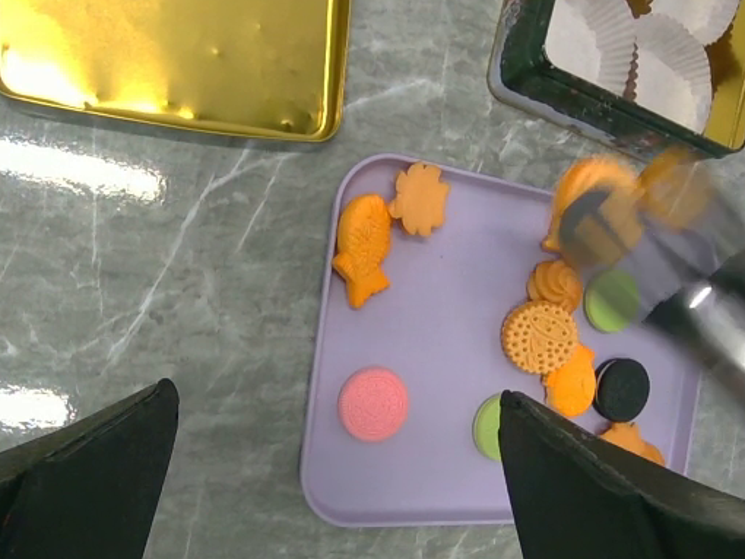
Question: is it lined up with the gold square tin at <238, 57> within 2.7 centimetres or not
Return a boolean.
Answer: false

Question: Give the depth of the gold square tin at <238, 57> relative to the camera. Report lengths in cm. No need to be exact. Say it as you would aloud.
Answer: thirty centimetres

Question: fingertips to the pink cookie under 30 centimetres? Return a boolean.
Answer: true

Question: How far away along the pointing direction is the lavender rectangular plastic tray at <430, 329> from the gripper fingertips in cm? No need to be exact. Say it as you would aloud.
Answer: fifteen centimetres

